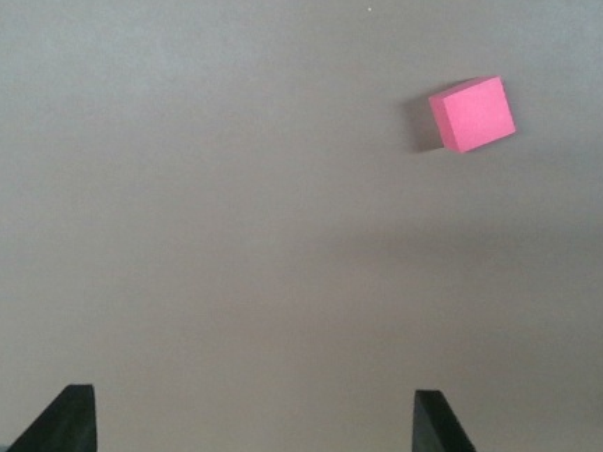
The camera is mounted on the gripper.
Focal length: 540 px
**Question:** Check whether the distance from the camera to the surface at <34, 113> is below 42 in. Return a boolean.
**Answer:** true

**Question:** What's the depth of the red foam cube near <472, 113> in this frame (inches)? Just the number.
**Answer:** 21.3

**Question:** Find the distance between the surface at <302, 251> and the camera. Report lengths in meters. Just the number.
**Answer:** 0.638

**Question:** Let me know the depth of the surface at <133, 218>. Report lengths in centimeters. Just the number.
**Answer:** 62.7

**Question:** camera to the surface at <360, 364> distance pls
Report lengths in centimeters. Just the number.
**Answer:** 67.4

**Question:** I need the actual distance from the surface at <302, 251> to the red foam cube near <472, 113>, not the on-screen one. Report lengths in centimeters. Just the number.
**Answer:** 24.2

